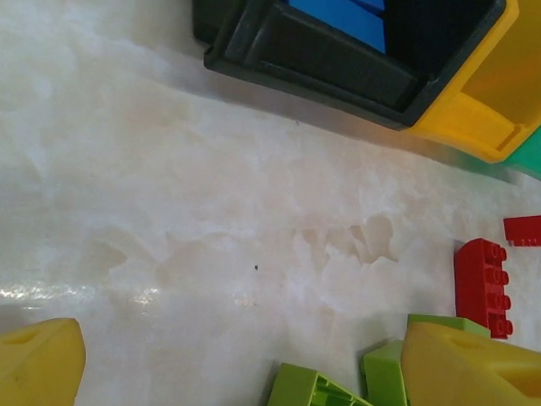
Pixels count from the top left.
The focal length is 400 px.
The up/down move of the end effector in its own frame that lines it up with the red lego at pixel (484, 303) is 103 mm down.
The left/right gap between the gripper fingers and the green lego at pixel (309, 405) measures 25 mm to the right.
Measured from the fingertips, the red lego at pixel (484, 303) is 227 mm away.
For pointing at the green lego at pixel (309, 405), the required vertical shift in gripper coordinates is down.
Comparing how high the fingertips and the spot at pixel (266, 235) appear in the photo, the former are lower.
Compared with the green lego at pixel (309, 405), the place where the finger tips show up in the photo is higher.
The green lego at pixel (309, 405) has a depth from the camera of 150 mm.
